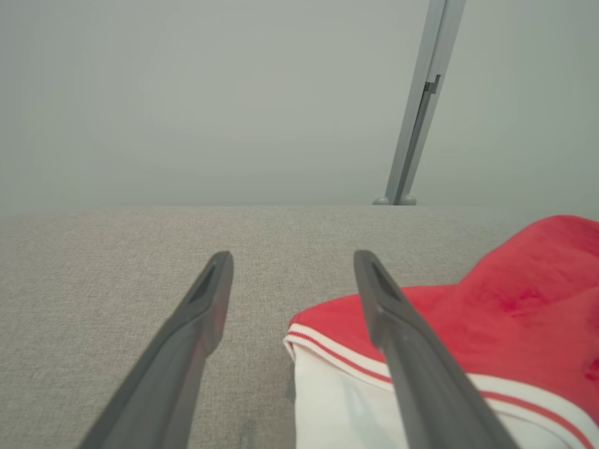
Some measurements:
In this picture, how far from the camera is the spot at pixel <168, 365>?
Approximately 2.5 in.

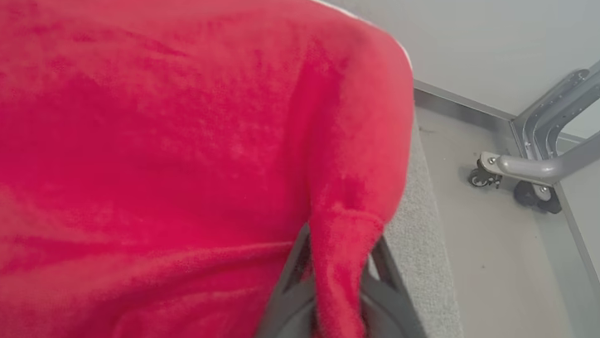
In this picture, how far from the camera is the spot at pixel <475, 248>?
Approximately 27.5 in.

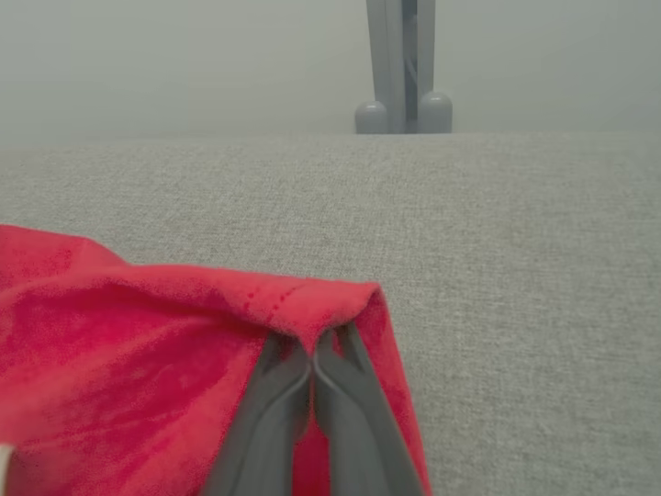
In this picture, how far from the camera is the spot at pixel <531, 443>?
Approximately 4.7 in.

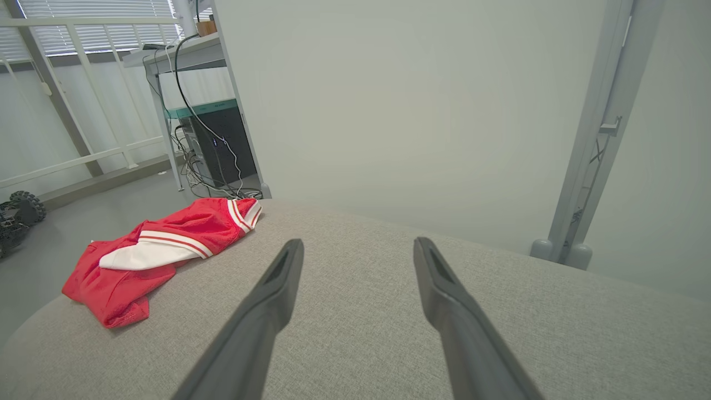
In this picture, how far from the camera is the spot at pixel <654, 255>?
Approximately 19.6 in.

